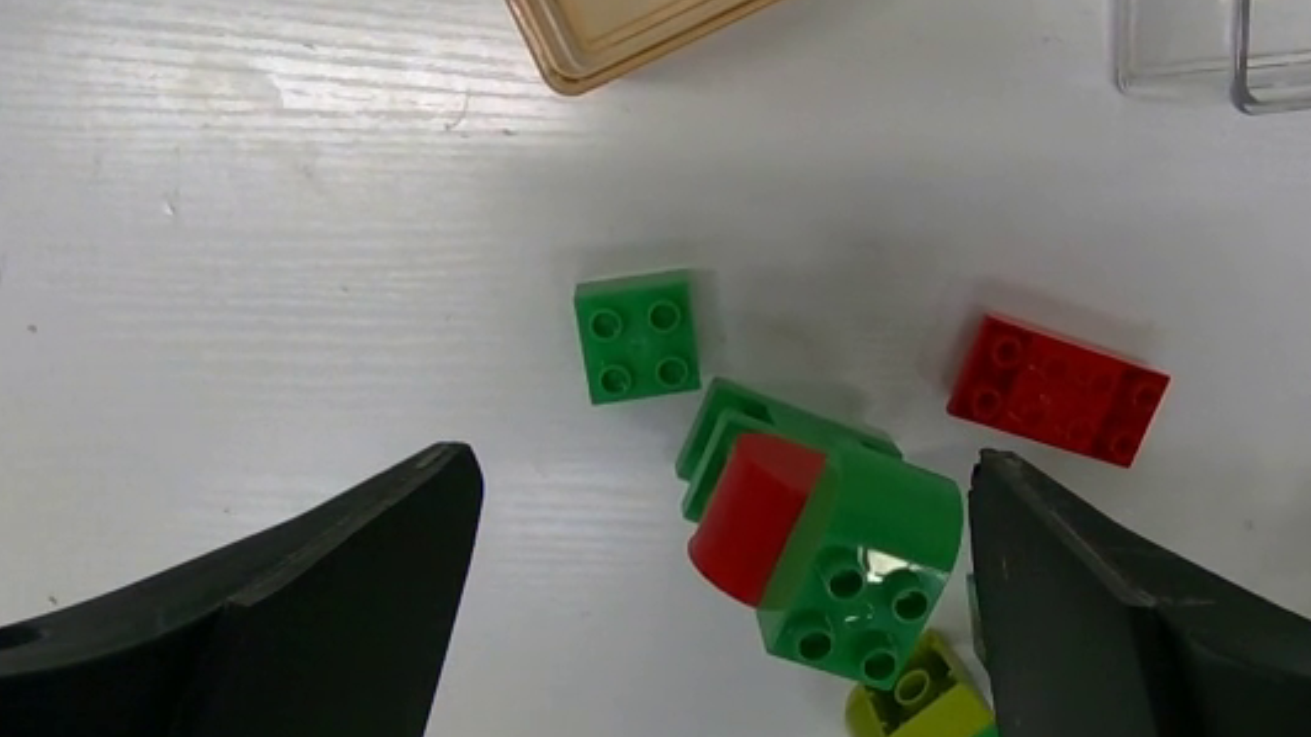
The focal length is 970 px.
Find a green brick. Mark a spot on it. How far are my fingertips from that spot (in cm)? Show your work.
Where the fingertips would meet: pixel (707, 472), depth ≈ 14.9 cm
Green brick: pixel (858, 578), depth ≈ 21.0 cm
Forward = object depth − fingertip depth = 21.0 − 14.9 = 6.1 cm
Right of the fingertips ≈ 3.0 cm
Down from the fingertips ≈ 3.0 cm
Distance = √(forward² + right² + down²) = √(6.1² + 3.0² + 3.0²) = 7.4 cm
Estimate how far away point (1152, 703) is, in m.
0.075
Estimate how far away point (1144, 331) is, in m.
0.309
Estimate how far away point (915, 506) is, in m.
0.214
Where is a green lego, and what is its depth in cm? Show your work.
Pixel: (634, 319)
Edge pixels: (630, 279), (646, 396)
Size in pixels = √((646 − 630)² + (396 − 279)²) = 118 px
Actual size ≈ 3.3 cm
Distance from the camera = focal length × actual size / size in pixels = 970 × 3.3 / 118 = 27.1 cm
